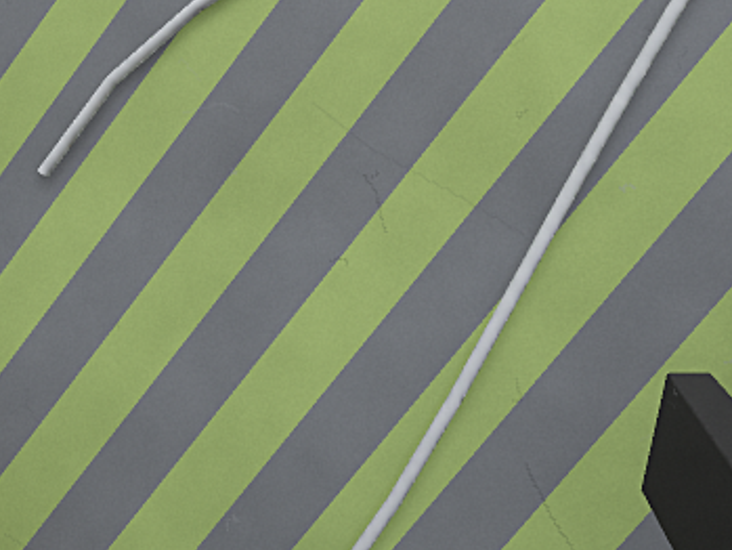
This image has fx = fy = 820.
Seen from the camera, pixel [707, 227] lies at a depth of 20.3 centimetres.
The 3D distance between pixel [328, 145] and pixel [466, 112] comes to 3.8 centimetres.
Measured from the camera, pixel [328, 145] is 22.2 centimetres away.
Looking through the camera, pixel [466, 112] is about 21.5 centimetres away.
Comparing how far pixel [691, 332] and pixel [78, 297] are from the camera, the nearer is pixel [691, 332].
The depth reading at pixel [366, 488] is 22.0 centimetres.
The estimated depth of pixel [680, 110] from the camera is 20.4 centimetres.
